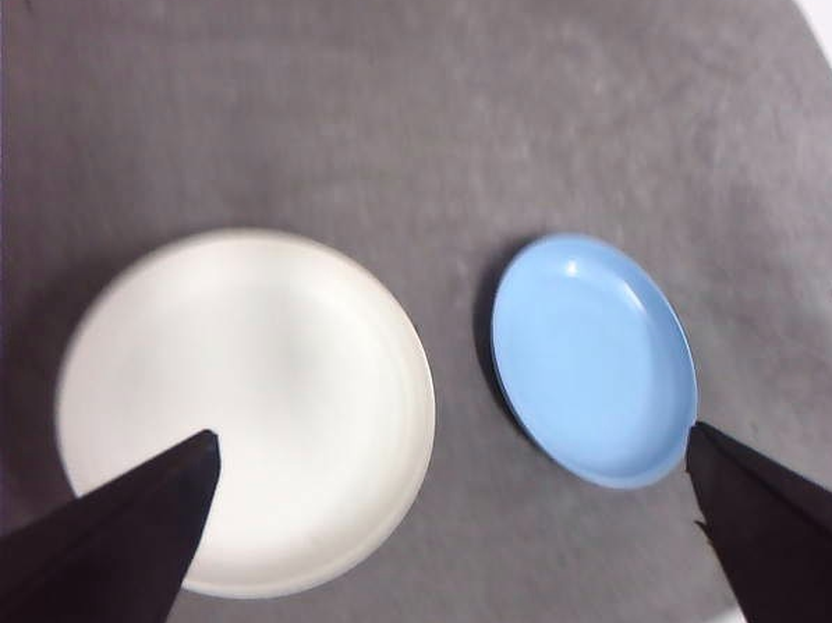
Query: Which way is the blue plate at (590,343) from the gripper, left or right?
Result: right
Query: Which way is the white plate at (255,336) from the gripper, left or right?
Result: left
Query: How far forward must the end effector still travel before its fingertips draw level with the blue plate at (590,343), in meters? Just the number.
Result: 0.358
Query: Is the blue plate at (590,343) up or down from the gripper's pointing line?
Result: down
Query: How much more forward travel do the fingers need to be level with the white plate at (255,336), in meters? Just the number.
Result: 0.247
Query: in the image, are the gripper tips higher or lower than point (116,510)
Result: higher
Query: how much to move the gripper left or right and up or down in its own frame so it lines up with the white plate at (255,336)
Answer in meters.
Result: 0.124 to the left; 0.090 down
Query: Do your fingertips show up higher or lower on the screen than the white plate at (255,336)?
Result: lower
